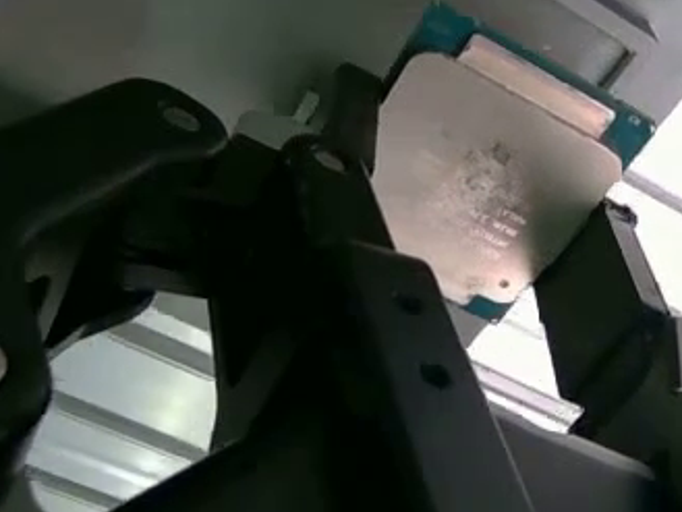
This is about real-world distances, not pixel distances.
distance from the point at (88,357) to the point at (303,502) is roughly 0.199 m
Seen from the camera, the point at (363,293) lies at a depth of 0.084 m.
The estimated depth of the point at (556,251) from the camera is 0.147 m.
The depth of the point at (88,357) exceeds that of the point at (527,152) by 0.121 m.
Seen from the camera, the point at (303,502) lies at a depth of 0.071 m.
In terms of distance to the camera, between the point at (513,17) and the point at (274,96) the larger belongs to the point at (274,96).
